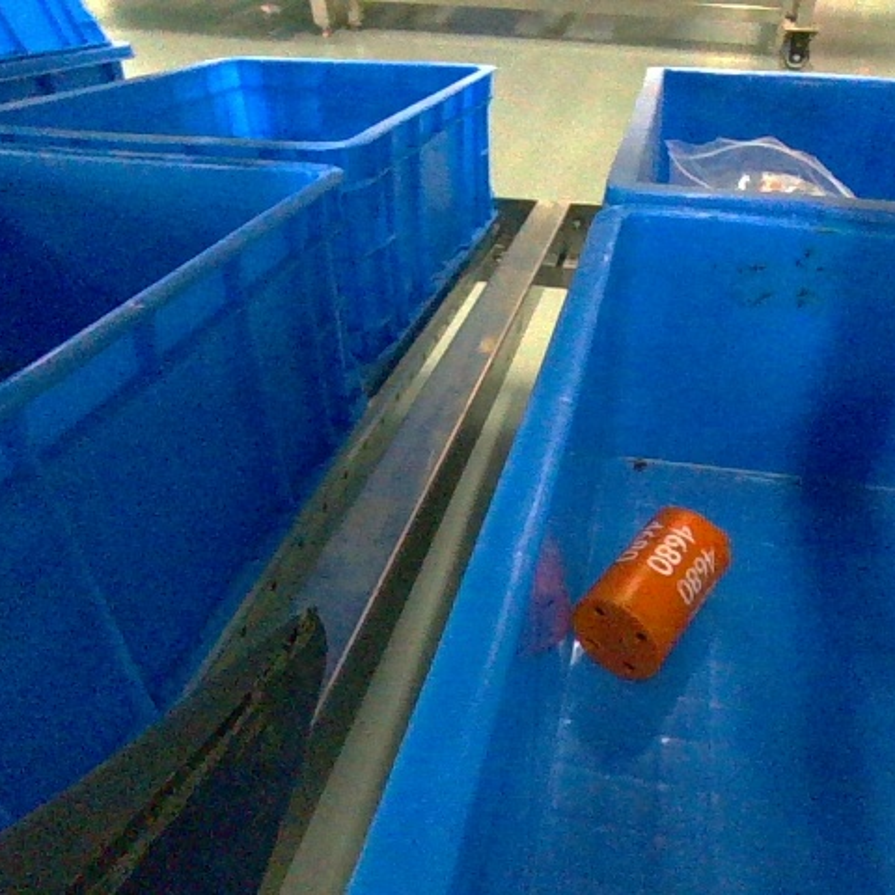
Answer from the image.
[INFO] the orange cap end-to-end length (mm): 83
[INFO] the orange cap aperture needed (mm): 40
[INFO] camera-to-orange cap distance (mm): 298
